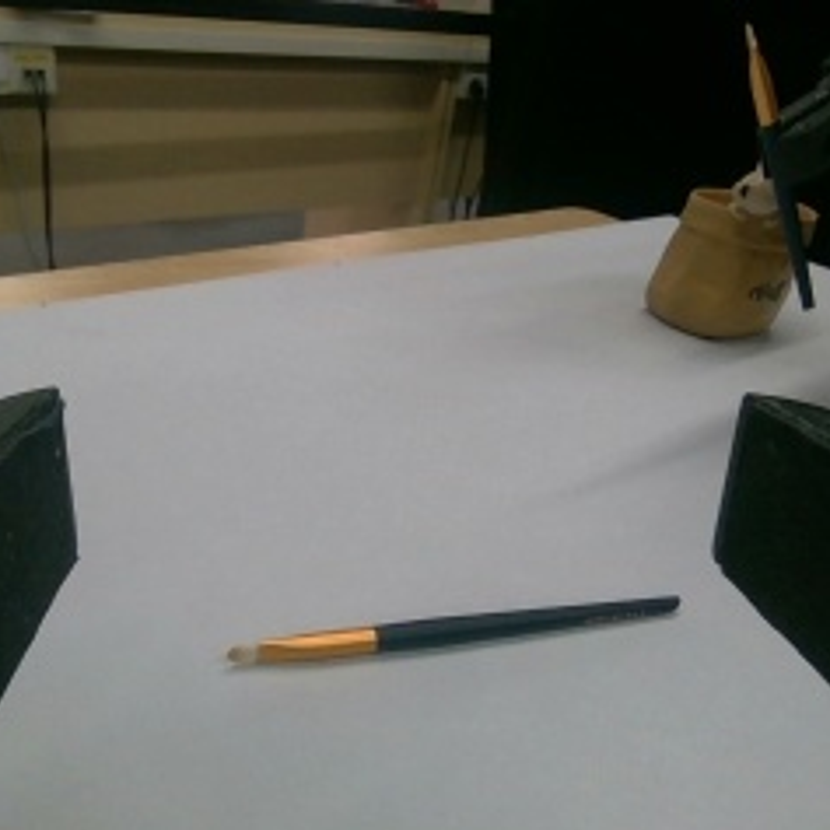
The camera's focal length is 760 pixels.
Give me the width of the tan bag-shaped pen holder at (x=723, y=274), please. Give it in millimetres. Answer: 77 millimetres
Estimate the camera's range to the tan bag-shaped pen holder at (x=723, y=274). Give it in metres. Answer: 0.452 metres
